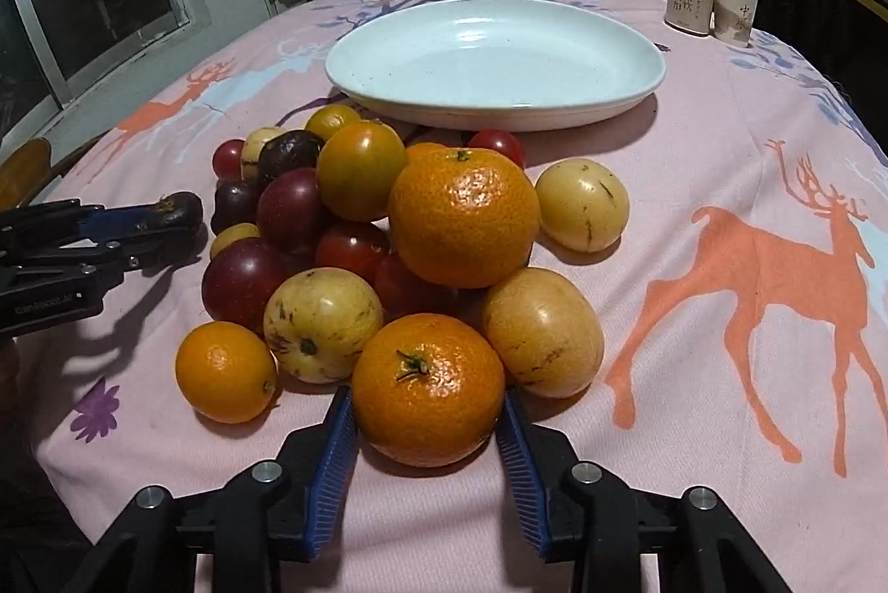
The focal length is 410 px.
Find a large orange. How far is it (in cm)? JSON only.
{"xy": [427, 378], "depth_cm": 10.1}
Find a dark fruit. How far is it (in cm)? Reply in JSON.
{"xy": [293, 215], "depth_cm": 15.6}
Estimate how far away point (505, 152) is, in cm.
18.2
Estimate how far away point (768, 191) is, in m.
0.169
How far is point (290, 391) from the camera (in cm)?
13.9
